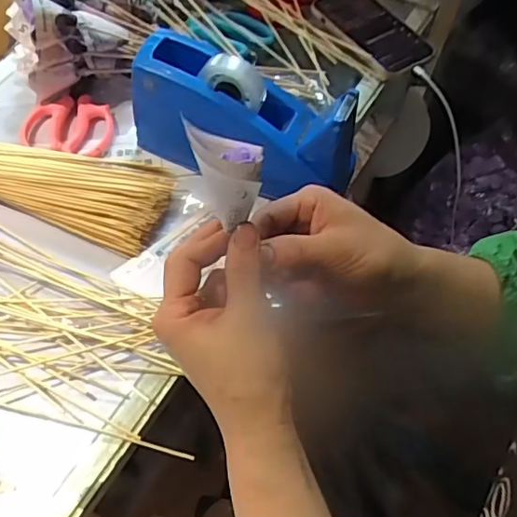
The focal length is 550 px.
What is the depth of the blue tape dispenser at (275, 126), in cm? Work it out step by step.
Endpoints: (132, 86), (354, 158)
Real size: about 22.1 cm
Size in the image = sqrt((354 - 132)^2 + (158 - 86)^2) = 233 px
Depth = focal length * real size / size in the image = 550 * 22.1 / 233 = 52.2 cm
